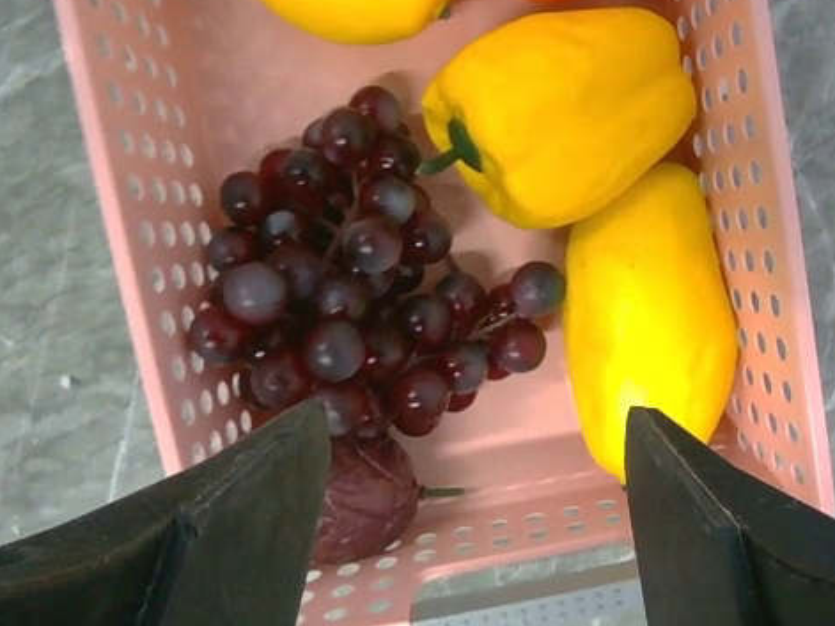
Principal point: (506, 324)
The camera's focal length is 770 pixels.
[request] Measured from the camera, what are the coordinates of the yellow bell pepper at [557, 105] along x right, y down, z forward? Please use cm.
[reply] (1.6, -7.0, 24.7)
